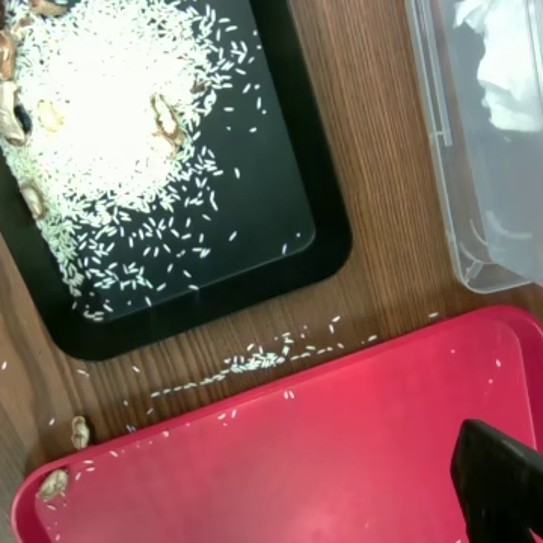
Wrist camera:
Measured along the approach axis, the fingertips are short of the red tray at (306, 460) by 7.9 in.
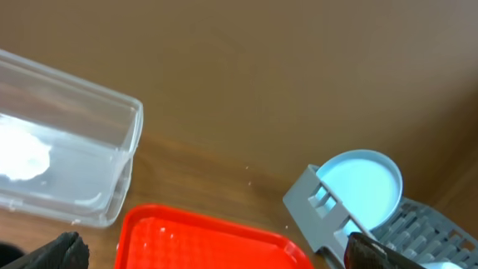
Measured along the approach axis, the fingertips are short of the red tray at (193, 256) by 7.3 in.
